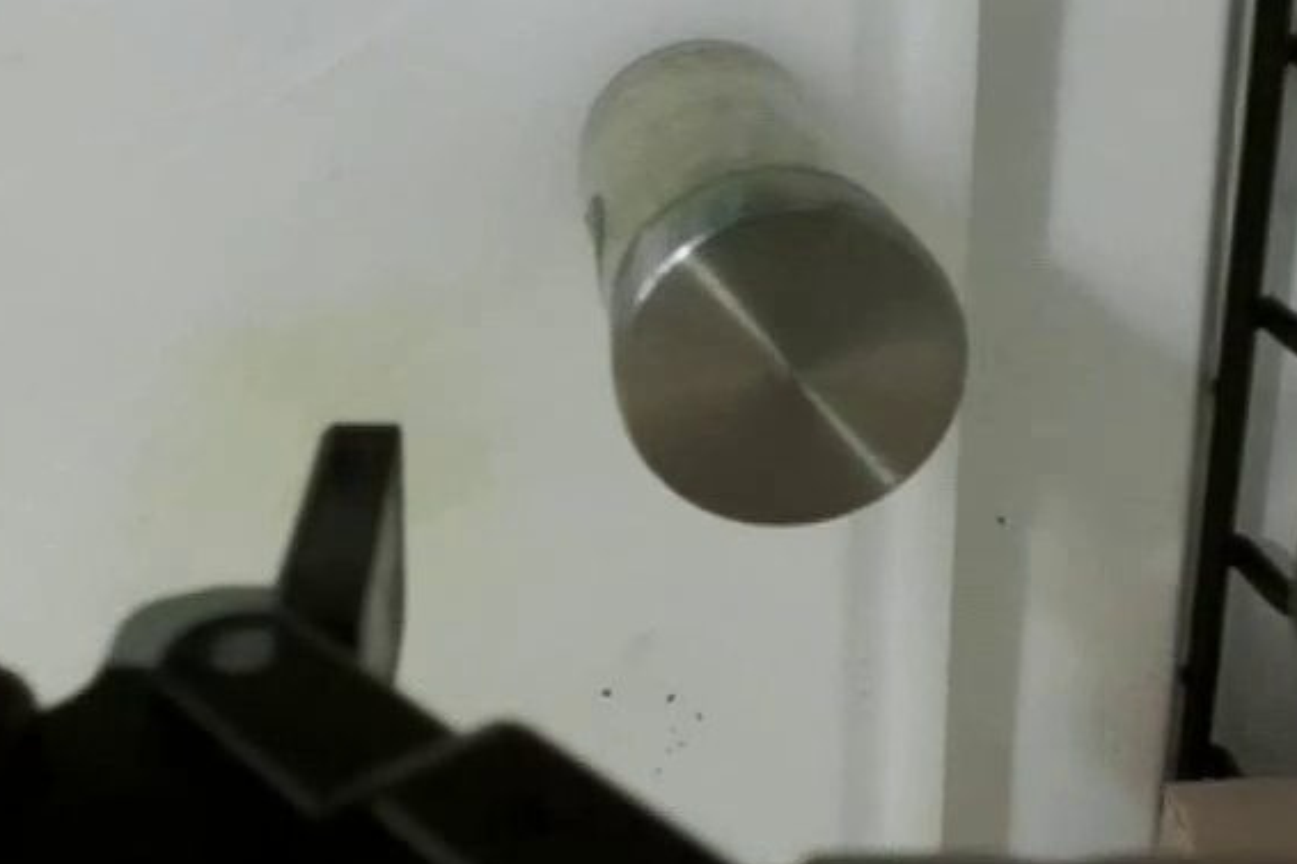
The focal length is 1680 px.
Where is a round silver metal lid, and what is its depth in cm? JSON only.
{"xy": [787, 317], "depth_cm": 20.6}
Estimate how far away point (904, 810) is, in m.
0.355
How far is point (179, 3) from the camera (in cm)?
28.4
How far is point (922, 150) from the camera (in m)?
0.299
